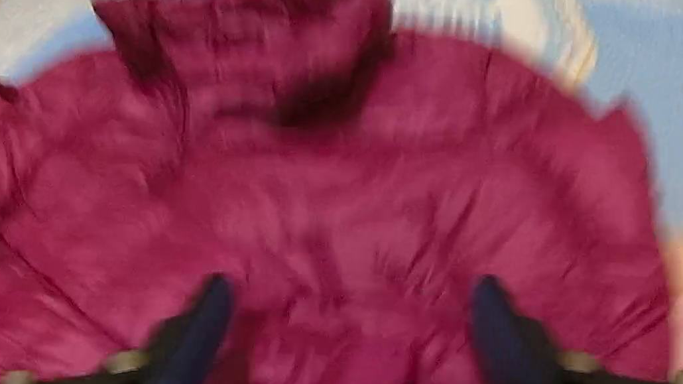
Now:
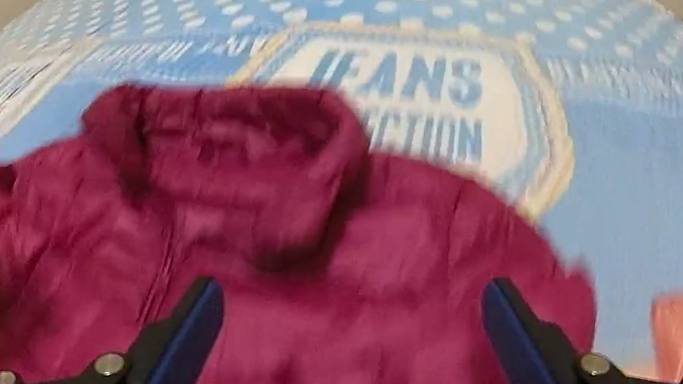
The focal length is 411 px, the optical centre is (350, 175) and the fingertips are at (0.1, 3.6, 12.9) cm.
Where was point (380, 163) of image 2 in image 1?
[405, 38]
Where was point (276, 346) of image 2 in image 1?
[303, 196]
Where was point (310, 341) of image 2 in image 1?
[341, 187]
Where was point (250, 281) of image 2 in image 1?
[272, 140]
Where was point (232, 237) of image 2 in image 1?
[251, 104]
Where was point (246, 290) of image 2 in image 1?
[268, 151]
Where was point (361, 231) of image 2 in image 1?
[391, 87]
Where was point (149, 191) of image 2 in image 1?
[162, 75]
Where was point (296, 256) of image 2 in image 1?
[323, 109]
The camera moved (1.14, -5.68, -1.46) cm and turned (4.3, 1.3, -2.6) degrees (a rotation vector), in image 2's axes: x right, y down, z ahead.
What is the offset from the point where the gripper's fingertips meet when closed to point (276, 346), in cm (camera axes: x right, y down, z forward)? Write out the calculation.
Same point in image 1: (303, 196)
Lens distortion: too large to triangulate
Depth ≈ 16.8 cm
Right of the camera ≈ -3.3 cm
Down from the camera ≈ 7.5 cm
Offset = (right, down, depth) − fingertips = (-3.3, 7.5, 16.8) − (0.1, 3.6, 12.9) = (-3.4, 3.9, 3.9) cm
Between the fingers? no
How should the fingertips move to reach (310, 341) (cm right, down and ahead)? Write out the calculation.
Same point in image 1: (341, 187)
Lens distortion: too large to triangulate
Depth ≈ 16.9 cm
Right of the camera ≈ -1.8 cm
Down from the camera ≈ 7.3 cm
Offset = (right, down, depth) − fingertips = (-1.8, 7.3, 16.9) − (0.1, 3.6, 12.9) = (-1.9, 3.7, 4.0) cm
Between the fingers? no
